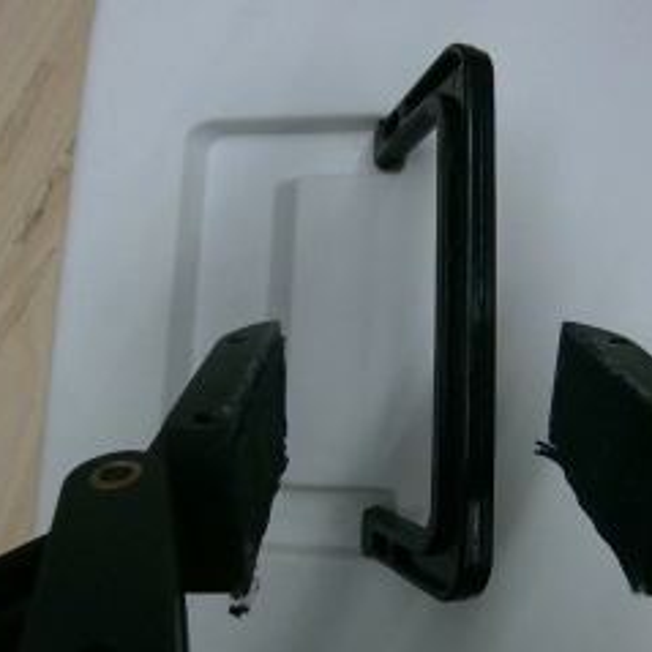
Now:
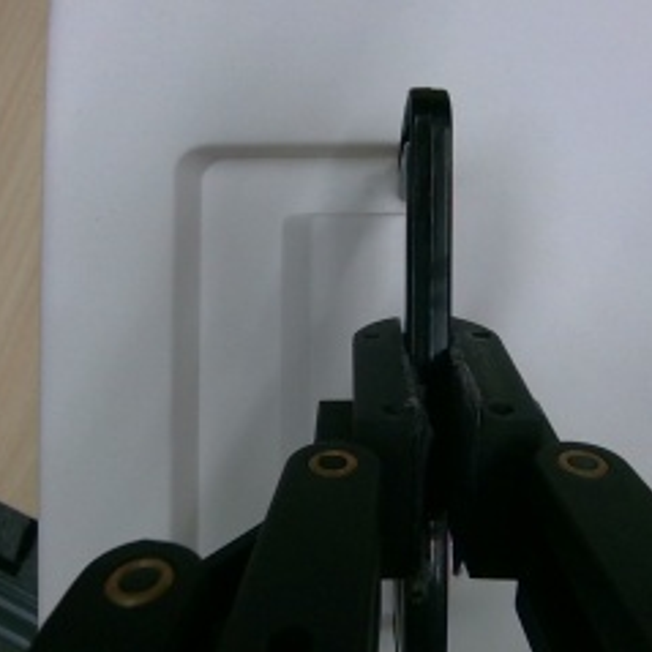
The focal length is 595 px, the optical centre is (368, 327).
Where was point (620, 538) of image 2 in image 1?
on the gripper
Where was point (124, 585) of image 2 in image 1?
on the gripper
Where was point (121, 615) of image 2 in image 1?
on the gripper
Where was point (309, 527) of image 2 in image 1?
on the gripper
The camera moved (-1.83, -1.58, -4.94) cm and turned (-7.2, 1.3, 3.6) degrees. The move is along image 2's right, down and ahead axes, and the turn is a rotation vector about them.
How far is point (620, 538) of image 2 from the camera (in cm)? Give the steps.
Match in image 1: it moves with the camera, so can't triangulate
Depth by eye ≈ 5.9 cm
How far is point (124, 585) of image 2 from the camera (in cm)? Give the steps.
Match in image 1: it moves with the camera, so can't triangulate
Depth by eye ≈ 5.6 cm
